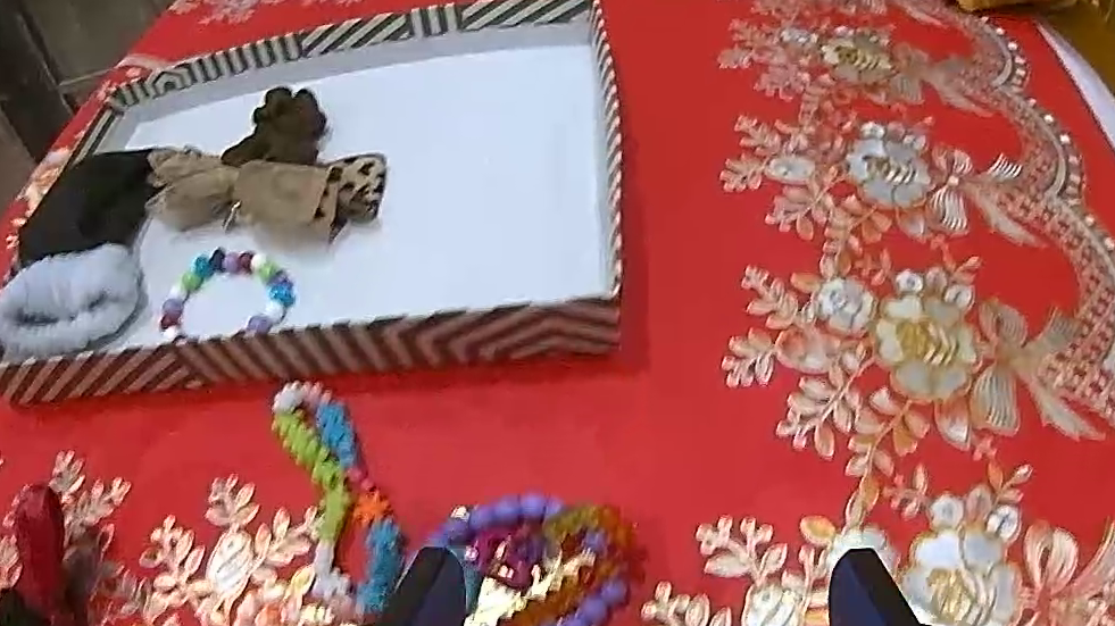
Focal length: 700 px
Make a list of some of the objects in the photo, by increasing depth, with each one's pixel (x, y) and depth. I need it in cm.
1. colorful beaded bracelet: [313, 426]; 25.2 cm
2. black scrunchie: [98, 199]; 27.7 cm
3. colorful beaded bracelet: [277, 284]; 27.8 cm
4. brown bow hair tie: [197, 189]; 28.6 cm

